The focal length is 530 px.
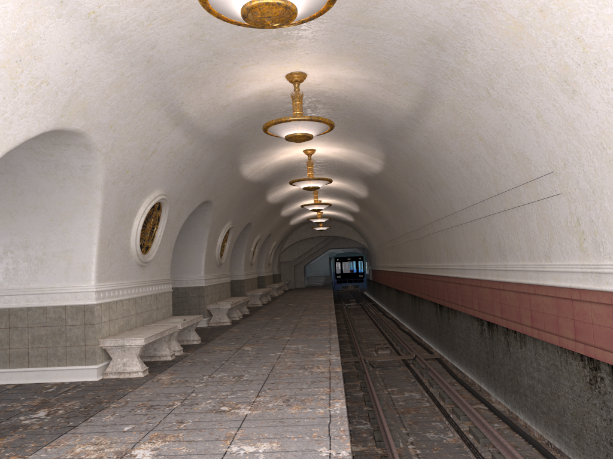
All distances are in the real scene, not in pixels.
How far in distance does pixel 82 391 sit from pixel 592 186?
584cm

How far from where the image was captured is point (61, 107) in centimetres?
502

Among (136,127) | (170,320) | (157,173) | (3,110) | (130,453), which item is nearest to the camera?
(130,453)

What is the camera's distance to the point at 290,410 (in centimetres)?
493

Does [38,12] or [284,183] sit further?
[284,183]

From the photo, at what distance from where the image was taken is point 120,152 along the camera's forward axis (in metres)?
6.58

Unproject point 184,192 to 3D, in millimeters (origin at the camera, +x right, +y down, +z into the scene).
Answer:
(-2222, -679, 9638)

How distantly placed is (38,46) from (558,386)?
6.45 metres

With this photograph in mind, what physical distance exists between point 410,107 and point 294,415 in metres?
4.76

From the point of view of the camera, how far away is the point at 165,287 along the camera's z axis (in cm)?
979

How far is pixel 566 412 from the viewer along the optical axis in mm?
6129

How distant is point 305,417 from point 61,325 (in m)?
3.86

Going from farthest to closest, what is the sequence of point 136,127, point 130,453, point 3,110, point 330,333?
point 330,333 → point 136,127 → point 3,110 → point 130,453

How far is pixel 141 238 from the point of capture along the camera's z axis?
8997mm

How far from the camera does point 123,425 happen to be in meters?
4.71

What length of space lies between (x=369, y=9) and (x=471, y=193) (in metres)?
3.93

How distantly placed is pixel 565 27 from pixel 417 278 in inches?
469

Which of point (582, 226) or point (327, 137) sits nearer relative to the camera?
point (582, 226)

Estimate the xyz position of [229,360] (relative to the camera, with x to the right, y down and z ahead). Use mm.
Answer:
(-1137, 1934, 7850)

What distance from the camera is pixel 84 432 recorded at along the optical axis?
4544 mm

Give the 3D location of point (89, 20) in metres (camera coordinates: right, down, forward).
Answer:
(-1.82, -1.76, 4.45)

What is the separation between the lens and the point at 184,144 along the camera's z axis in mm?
8154

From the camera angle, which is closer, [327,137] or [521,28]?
[521,28]
